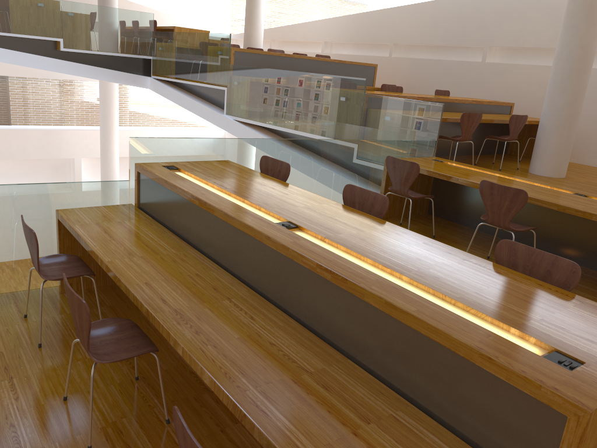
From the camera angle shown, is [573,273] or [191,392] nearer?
[573,273]

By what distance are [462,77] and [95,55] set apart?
6.67m

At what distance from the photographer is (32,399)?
99.6 inches

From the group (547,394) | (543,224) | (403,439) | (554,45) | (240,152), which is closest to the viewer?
(547,394)

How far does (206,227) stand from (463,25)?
26.1 feet

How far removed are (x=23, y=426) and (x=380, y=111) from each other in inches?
186

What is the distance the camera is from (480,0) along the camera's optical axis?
884cm

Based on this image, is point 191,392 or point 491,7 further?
point 491,7

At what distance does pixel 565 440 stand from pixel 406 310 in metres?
0.59

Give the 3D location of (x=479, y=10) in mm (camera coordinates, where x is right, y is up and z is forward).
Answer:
(3105, 3665, 8869)

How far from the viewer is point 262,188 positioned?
3.30 metres

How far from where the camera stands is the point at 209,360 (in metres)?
1.91

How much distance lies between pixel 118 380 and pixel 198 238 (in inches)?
34.5

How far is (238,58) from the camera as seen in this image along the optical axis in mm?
8074

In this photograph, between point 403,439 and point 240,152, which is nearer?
point 403,439

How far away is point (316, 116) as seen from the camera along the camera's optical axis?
6702 millimetres

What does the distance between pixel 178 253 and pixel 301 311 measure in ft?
3.24

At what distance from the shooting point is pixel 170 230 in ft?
10.9

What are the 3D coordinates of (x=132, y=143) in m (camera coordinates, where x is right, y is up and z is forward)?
(-1.20, 0.58, 3.73)

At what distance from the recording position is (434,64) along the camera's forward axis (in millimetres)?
9725

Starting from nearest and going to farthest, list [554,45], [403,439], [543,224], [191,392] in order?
[403,439] → [191,392] → [543,224] → [554,45]

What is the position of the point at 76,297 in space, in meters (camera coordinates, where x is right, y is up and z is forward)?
(-0.92, -0.30, 2.13)

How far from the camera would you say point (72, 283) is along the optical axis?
3.67m
